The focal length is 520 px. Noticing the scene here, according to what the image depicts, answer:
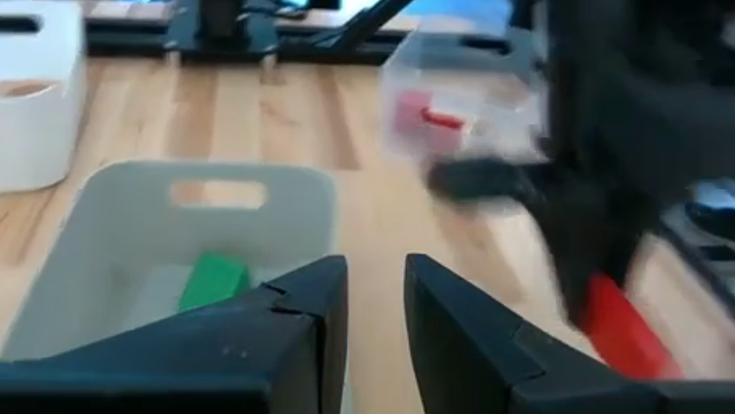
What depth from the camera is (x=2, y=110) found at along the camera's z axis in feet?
1.072

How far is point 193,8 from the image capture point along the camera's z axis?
0.629 metres

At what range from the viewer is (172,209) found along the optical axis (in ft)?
1.020

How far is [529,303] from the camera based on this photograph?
365 millimetres

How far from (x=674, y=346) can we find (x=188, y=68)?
51.4cm

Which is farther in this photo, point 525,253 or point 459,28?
point 459,28

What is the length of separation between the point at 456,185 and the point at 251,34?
0.414 metres

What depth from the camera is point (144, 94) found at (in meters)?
0.510

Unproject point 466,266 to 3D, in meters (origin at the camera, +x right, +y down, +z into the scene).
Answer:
(0.070, 0.042, 0.385)

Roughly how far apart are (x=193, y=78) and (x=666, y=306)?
0.480m

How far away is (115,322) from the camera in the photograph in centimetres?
29.8

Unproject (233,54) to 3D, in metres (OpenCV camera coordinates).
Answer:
(-0.151, -0.172, 0.573)

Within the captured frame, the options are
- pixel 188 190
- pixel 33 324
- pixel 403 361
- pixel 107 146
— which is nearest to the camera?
pixel 33 324

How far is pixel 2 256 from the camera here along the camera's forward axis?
1.069ft

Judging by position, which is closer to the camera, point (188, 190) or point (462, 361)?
point (462, 361)

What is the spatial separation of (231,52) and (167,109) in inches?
4.55

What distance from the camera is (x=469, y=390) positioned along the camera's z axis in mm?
71

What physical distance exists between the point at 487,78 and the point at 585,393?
1.895 ft

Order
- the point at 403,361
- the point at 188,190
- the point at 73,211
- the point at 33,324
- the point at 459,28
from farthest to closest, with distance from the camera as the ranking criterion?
the point at 459,28
the point at 188,190
the point at 403,361
the point at 73,211
the point at 33,324

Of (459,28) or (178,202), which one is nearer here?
(178,202)

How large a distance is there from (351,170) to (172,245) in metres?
0.181

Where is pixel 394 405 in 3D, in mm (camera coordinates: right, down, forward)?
(14, 108, 292)

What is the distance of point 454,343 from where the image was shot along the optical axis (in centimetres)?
7.6
